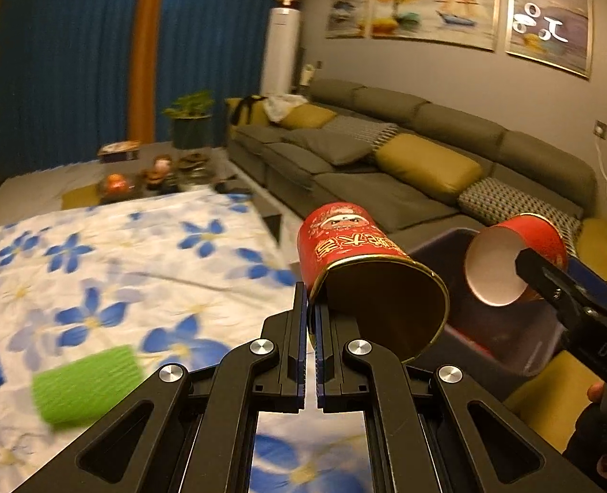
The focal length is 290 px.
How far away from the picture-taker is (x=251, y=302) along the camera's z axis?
34.5 centimetres

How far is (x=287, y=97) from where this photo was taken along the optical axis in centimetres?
250.0

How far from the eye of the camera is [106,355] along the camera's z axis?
21.1cm

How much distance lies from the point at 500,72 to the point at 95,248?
2.175m

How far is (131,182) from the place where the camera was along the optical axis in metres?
1.074

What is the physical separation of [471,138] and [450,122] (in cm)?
18.8

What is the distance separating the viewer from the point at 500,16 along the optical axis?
3.674 ft

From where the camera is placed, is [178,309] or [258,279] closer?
[178,309]

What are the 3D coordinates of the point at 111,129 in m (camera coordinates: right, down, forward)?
(-2.028, -1.168, 2.373)

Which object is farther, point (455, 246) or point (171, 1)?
point (171, 1)

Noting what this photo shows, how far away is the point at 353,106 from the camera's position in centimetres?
222.7

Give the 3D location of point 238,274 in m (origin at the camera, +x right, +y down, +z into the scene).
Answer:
(-0.087, 0.039, 0.387)

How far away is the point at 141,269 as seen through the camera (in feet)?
1.180

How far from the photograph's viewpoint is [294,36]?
2632 millimetres

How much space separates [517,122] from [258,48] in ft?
9.241

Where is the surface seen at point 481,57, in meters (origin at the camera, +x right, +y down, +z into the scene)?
(1.209, -1.250, 1.382)

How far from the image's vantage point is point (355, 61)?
2.329 m

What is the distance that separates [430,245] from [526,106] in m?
1.706

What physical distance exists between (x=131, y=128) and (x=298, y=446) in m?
3.220

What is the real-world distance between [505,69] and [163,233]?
81.32 inches

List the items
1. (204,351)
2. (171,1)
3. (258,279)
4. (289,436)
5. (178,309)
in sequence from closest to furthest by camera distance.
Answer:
1. (289,436)
2. (204,351)
3. (178,309)
4. (258,279)
5. (171,1)

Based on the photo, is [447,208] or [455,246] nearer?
[455,246]

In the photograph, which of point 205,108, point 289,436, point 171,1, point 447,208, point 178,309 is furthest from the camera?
point 171,1
